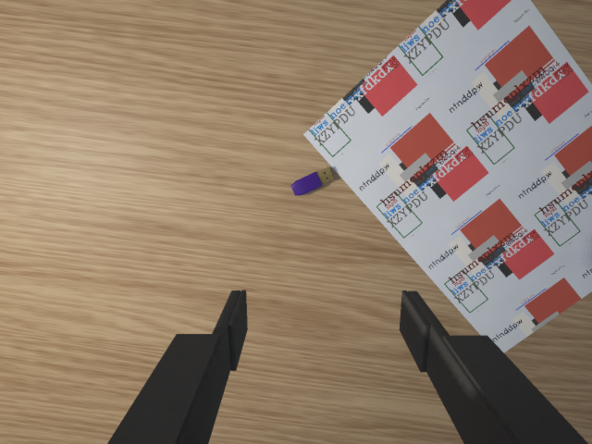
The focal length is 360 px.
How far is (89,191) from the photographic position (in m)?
0.34

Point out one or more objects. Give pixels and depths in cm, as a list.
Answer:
- plug (312, 181): 32.4 cm

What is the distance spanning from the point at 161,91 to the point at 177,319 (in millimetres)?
224

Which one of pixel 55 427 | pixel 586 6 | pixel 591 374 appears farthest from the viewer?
pixel 55 427

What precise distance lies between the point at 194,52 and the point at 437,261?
0.29 meters

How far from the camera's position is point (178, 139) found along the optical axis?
1.079 feet

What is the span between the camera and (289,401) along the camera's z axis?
38.4cm

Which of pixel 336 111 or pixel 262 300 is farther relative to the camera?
pixel 262 300

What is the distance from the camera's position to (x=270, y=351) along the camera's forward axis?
0.37 meters

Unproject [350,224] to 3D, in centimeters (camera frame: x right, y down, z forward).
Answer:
(5.2, 0.2, 33.9)

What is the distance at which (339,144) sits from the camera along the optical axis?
323mm

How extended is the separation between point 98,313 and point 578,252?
47.8 cm

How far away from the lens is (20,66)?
1.053 feet

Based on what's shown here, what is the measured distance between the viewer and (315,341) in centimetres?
36.7

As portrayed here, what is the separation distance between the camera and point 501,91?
12.13 inches

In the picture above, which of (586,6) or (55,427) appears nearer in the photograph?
(586,6)

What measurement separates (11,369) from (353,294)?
0.38 meters

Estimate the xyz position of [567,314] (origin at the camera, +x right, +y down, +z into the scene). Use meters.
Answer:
(0.267, 0.091, 0.349)
